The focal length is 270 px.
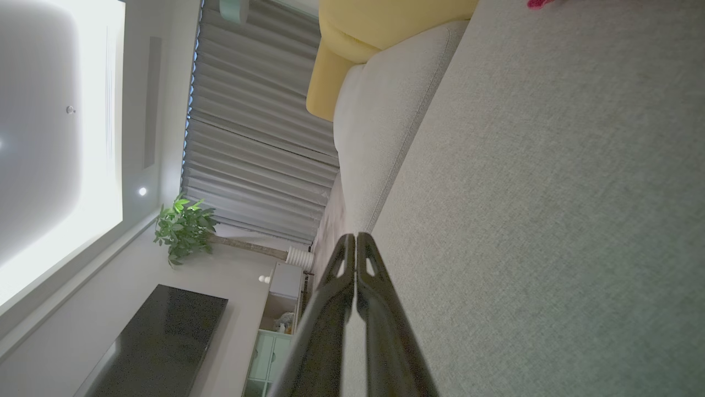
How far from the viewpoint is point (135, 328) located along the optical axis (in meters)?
2.309

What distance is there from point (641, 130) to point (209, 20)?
4.066m

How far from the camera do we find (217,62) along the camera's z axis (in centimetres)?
320.4

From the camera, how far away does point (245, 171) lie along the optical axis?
149.39 inches

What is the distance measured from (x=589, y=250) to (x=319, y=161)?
12.492ft

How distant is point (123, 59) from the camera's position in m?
2.451

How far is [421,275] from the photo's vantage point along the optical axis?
0.845 feet

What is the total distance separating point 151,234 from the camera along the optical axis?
3416 mm

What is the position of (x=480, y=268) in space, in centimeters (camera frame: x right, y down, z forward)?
(9.0, 3.4, 19.3)

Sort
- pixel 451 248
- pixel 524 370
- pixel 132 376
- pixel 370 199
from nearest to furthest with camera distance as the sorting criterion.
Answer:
pixel 524 370 → pixel 451 248 → pixel 370 199 → pixel 132 376

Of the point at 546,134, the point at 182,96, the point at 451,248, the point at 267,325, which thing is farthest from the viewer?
the point at 182,96

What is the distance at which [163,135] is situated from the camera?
3459mm

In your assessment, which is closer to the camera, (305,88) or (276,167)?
(305,88)

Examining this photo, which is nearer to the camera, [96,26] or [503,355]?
[503,355]

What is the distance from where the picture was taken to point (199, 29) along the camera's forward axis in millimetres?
3038

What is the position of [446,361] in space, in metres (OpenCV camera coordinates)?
(0.069, 0.105, 0.201)

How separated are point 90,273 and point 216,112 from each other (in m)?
2.259

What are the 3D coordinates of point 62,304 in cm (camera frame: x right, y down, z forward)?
(-260.9, 75.3, 231.4)

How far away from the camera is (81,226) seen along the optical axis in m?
2.616

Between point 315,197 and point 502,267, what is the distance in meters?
3.929

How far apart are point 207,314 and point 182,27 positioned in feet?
10.379

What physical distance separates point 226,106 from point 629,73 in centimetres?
396.8
